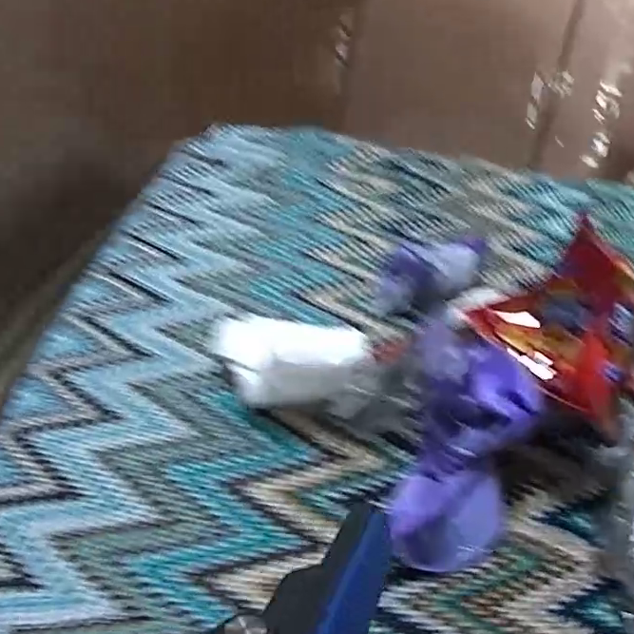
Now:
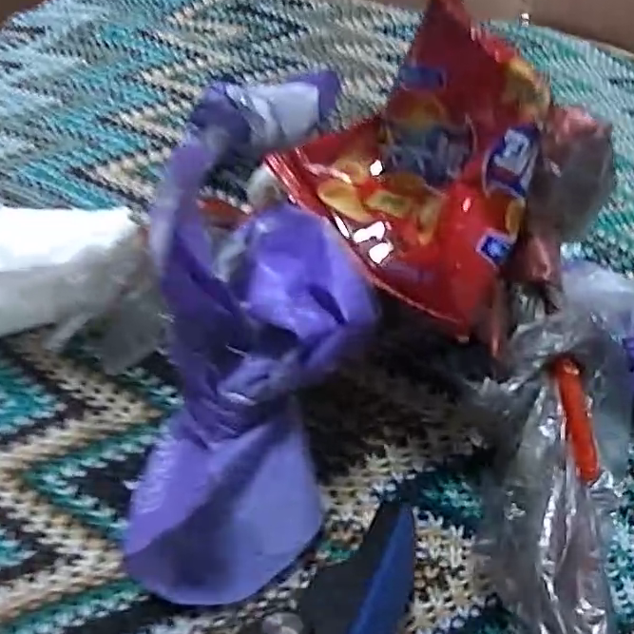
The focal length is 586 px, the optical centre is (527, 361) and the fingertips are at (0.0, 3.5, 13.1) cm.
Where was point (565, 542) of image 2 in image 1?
out of view
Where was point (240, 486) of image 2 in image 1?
[458, 505]
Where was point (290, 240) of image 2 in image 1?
[494, 364]
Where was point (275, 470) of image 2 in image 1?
[479, 497]
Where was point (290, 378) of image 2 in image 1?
[498, 443]
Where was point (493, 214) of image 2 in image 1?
[610, 354]
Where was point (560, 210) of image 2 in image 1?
out of view
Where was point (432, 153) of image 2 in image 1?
[572, 315]
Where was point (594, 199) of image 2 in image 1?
out of view
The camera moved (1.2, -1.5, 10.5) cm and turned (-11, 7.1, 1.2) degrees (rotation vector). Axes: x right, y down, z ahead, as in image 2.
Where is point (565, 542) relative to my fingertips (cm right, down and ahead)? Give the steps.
Match in image 1: out of view, so can't triangulate
Depth ~ 12.9 cm
Right of the camera = (x - centre x) * depth / focal length = (565 - 527) * 12.9 / 586 = 0.8 cm
Down from the camera = (y - centre y) * depth / focal length = (542 - 361) * 12.9 / 586 = 4.0 cm
Offset = (right, down, depth) - fingertips = (0.8, 4.0, 12.9) - (0.0, 3.5, 13.1) = (0.8, 0.5, -0.2) cm
Would closing now pinch that exact spot? yes
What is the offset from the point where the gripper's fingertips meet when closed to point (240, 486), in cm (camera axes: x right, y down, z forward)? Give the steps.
Match in image 1: (458, 505)
Lens distortion: too large to triangulate
Depth ~ 12.0 cm
Right of the camera ~ -6.5 cm
Down from the camera ~ 2.8 cm
Offset = (right, down, depth) - fingertips = (-6.5, 2.8, 12.0) - (0.0, 3.5, 13.1) = (-6.5, -0.7, -1.1) cm
Would closing now pinch that exact spot? no
